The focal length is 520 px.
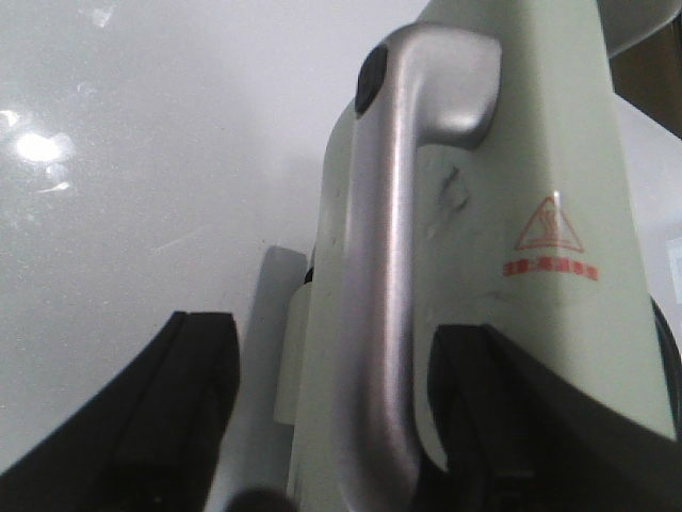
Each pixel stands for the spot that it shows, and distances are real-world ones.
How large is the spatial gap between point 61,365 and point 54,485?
8.99 inches

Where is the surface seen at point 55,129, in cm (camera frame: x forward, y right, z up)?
(29.9, -16.2, 5.8)

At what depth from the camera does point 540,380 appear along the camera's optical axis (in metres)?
0.088

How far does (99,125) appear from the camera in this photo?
1.032 feet

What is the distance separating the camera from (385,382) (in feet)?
0.340

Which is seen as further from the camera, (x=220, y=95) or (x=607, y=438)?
(x=220, y=95)

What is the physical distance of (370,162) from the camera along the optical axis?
13.0 cm

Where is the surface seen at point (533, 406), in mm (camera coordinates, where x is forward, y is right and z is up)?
(84, 31, -28)

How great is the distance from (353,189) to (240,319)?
217 millimetres

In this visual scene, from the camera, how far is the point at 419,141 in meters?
0.139

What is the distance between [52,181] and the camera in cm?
29.0

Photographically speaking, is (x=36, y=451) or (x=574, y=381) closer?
(x=36, y=451)

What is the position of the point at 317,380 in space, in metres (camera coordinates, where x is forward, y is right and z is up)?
(0.207, -0.010, -0.058)

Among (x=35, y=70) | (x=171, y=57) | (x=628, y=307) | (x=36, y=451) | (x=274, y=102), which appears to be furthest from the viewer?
(x=274, y=102)

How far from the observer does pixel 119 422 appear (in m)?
0.077

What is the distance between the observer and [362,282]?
11.4cm

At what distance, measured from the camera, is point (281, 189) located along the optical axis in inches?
14.84

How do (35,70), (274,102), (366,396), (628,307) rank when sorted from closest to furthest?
(366,396)
(628,307)
(35,70)
(274,102)

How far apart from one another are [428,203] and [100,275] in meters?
0.203

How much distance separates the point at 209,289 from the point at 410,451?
0.792 feet

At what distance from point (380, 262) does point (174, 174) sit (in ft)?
0.819

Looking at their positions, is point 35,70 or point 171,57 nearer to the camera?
point 35,70

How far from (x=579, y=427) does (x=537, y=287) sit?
0.052 meters
